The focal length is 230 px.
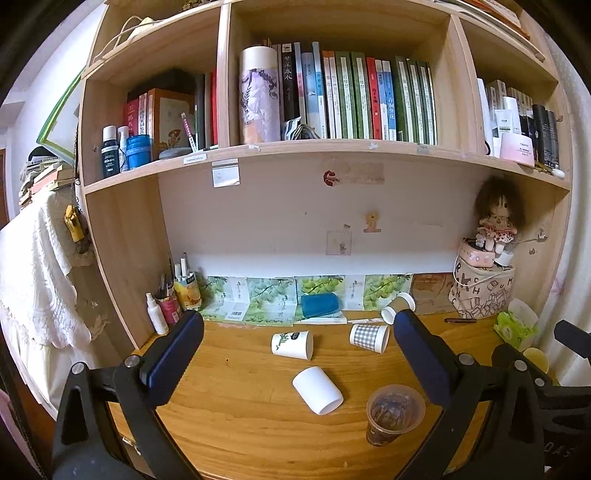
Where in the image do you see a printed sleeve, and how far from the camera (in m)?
(395, 414), 0.279 m

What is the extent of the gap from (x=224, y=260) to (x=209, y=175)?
26.2 centimetres

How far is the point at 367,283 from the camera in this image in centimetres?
65.4

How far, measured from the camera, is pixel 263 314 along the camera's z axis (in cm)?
66.3

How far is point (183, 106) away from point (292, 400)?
75.1 centimetres

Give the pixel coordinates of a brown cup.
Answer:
(398, 308)

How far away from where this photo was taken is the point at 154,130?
408 millimetres

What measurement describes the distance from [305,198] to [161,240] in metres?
0.47

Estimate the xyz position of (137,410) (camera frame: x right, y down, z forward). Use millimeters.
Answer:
(-46, 48, 41)

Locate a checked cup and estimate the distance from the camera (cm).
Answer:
(369, 338), 46.7 cm

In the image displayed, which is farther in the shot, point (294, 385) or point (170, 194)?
point (170, 194)

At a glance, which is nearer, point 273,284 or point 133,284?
point 133,284

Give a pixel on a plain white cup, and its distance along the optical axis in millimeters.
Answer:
[317,384], 358 millimeters

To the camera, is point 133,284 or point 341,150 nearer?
point 341,150

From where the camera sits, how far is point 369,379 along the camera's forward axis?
1.335 feet

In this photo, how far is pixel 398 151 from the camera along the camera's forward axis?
10.19 inches

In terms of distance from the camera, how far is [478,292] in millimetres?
480

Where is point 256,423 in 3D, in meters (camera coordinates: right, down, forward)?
(-0.075, 0.327, 0.322)

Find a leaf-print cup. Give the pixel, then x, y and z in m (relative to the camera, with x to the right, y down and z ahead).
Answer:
(292, 345), at (-0.008, 0.214, 0.464)

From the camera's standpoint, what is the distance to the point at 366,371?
43.1 centimetres

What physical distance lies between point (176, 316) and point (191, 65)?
0.69 metres

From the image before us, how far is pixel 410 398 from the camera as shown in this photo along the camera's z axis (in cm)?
25.6
